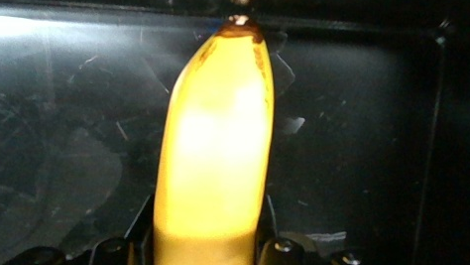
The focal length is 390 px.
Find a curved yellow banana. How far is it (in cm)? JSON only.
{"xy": [219, 126], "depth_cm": 12.5}
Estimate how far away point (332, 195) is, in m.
0.170
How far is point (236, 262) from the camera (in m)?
0.126
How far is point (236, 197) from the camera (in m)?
0.126
